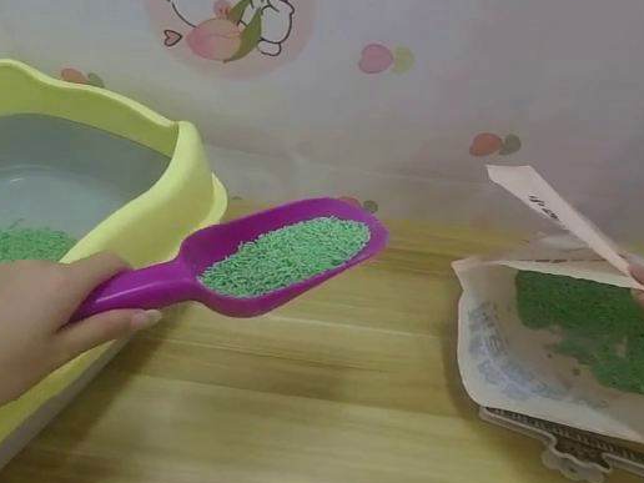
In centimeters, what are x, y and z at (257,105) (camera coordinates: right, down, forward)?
(-6.7, -15.8, 60.3)

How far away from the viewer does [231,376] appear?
0.52m

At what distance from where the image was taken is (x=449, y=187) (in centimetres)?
68.4

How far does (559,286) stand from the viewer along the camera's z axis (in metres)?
0.64

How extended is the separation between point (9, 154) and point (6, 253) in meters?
0.12

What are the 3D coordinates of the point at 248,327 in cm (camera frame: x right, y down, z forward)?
(-7.2, 9.2, 56.9)

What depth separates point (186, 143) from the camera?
0.49 meters

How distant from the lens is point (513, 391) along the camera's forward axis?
1.746 feet

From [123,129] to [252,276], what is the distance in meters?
0.30

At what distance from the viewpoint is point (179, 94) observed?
59.8 centimetres

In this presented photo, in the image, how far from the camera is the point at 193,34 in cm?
54.4

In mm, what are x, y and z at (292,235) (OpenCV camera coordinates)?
(-21, -5, 397)

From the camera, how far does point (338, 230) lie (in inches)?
15.80

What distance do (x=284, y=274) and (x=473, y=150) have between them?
0.34 metres

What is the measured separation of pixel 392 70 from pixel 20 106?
1.218ft

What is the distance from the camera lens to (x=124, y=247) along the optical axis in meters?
0.43
